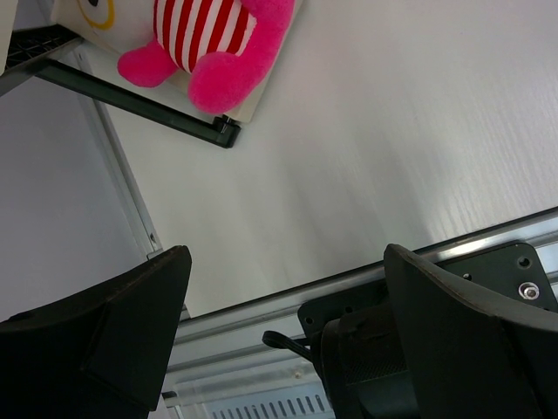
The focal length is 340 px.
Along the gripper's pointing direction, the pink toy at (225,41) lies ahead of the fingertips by 5.8 inches.
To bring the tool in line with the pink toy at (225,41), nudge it left.
